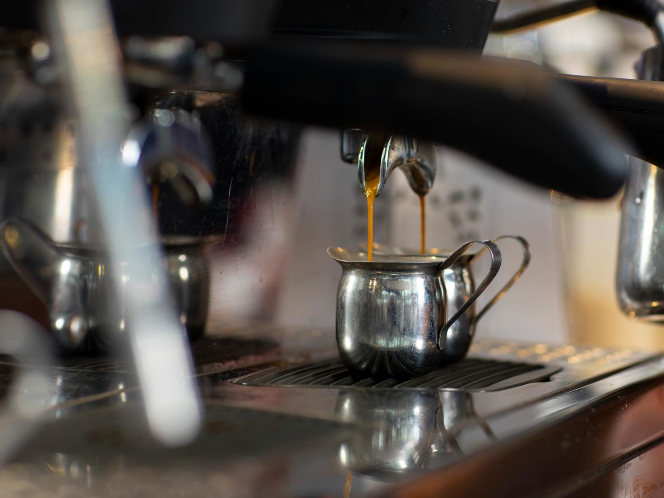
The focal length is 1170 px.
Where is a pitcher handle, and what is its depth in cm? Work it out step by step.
Location: (481, 286)
Edge pixels: (439, 348), (488, 240)
Apparent span = √((488 - 439)² + (348 - 240)²) = 119 px
True span ≈ 5.1 cm
Distance = focal length × true span / apparent span = 1170 × 5.1 / 119 = 50.1 cm
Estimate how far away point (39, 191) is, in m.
0.544
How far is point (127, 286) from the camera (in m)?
0.496
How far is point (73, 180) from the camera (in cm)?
54.7
